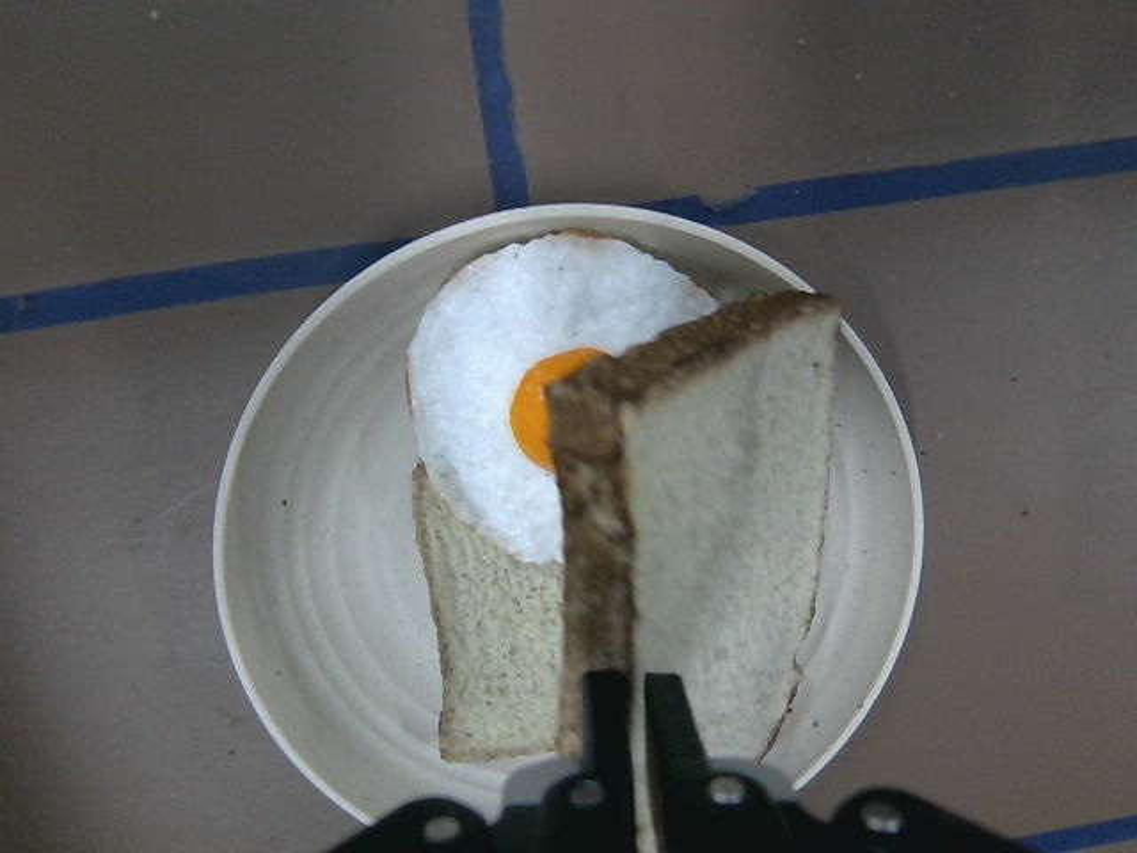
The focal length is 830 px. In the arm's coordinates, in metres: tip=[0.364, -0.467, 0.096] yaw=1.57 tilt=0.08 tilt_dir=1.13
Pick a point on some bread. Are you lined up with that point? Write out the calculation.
Bread: pixel (688, 443)
Spot straight below the gripper: (585, 562)
Error right in the image ≈ 0.012 m
Error up in the image ≈ 0.054 m
Image right, in the arm's axes = (cos(yaw), sin(yaw)) = (cos(1.57), sin(1.57)) = (0.001, 1.000)
Image up, in the arm's axes = (-sin(yaw), cos(yaw)) = (-1.000, 0.001)
Move = error right × image right + error up × image up = 0.012 × (0.001, 1.000) + 0.054 × (-1.000, 0.001) = (-0.054, 0.012) m
Goal = tip + move = (0.364, -0.467) + (-0.054, 0.012) = (0.310, -0.455) m
Length of the move = √((-0.054)² + 0.012²) = 0.055 m
Lined up (within 0.02 m)? 0.055 ≥ 0.02, so no
